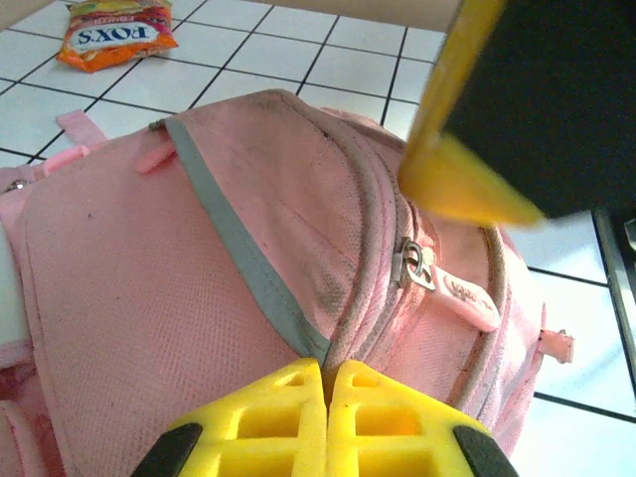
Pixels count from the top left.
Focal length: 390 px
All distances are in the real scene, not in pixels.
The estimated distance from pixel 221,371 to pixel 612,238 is 34.5 cm.
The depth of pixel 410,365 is 10.8 cm.
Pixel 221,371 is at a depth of 12.0 cm.
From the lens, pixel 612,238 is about 32.3 cm away.
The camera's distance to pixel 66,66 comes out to 45.5 cm.
